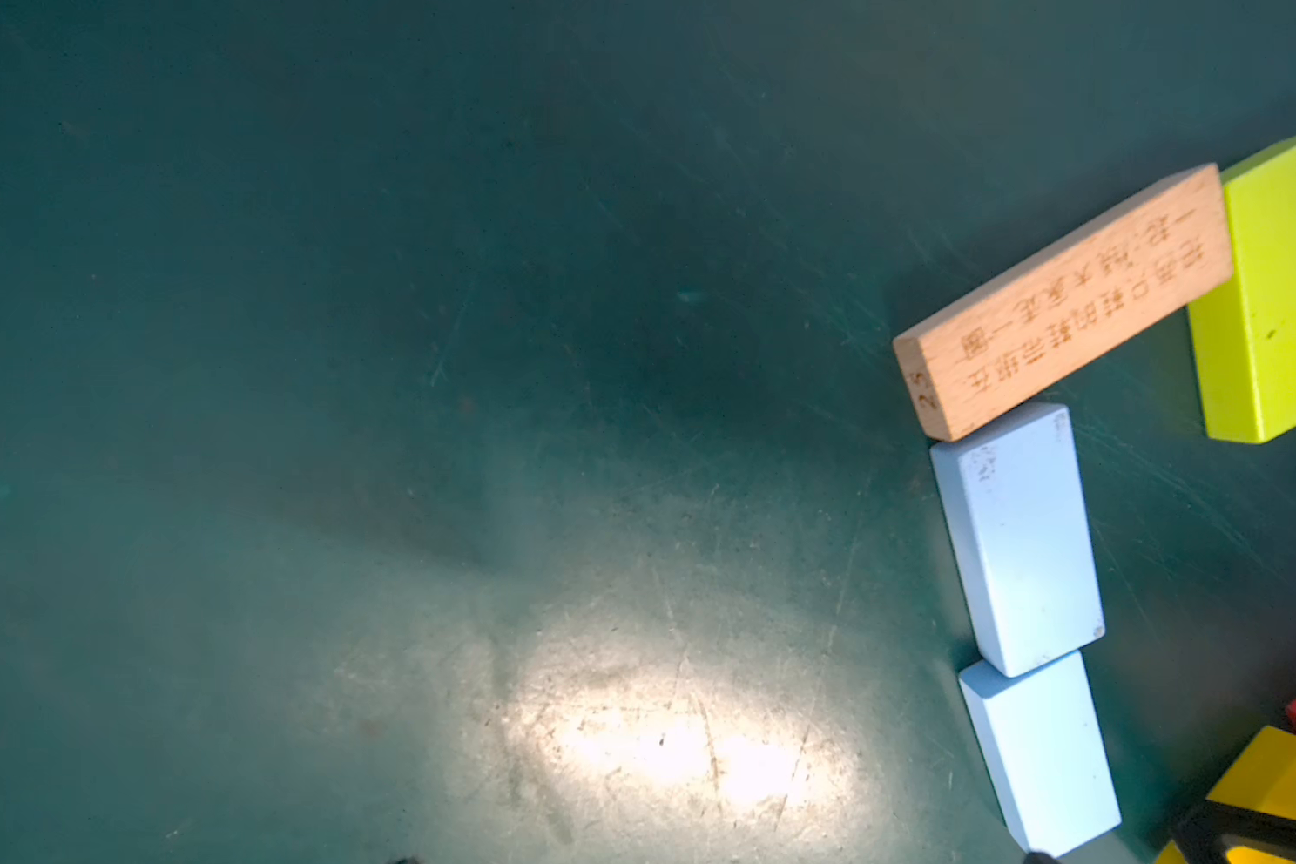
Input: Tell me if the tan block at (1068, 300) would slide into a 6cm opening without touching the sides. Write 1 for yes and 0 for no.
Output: 1
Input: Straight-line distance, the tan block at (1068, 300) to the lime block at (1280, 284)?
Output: Roughly 5.3cm in a straight line.
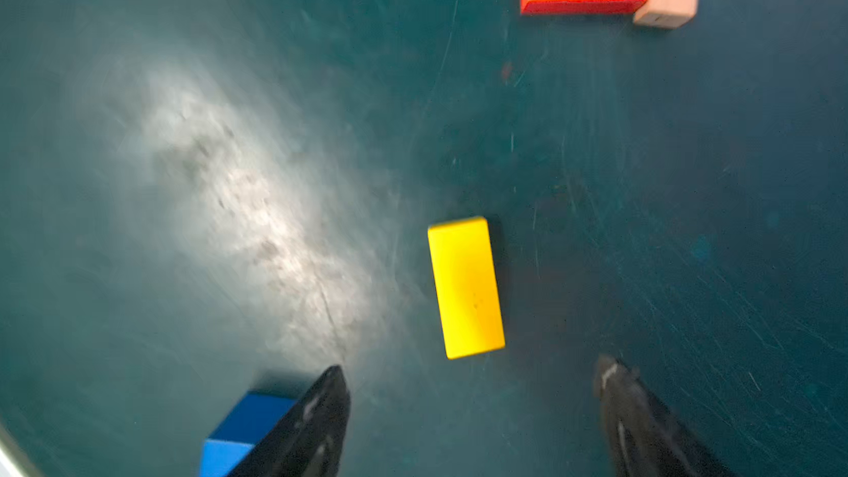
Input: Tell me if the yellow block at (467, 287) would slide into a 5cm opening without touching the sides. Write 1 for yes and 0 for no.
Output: 1
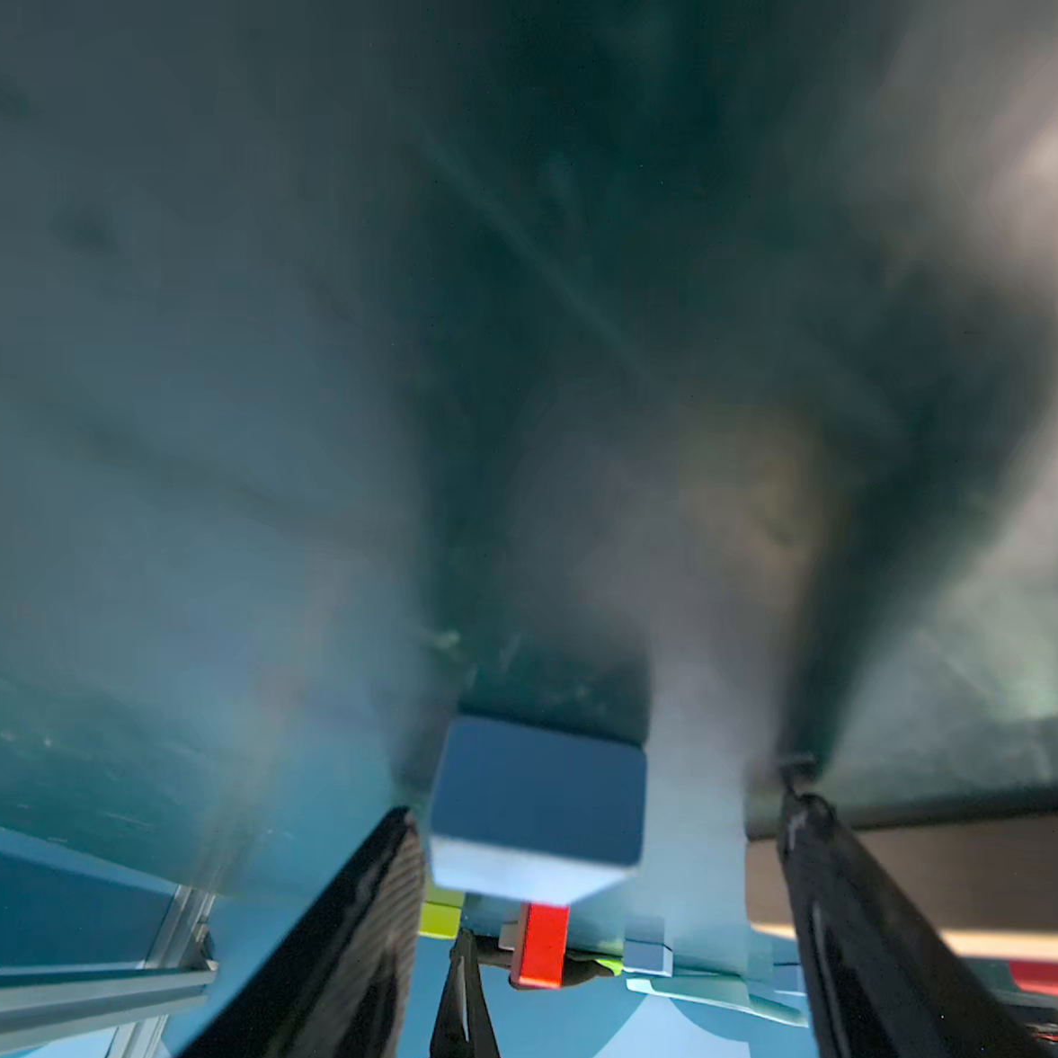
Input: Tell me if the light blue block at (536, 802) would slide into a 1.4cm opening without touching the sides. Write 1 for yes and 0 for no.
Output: 0
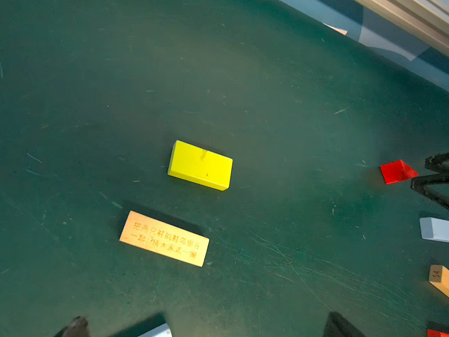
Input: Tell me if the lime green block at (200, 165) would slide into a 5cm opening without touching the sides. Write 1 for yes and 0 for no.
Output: 1
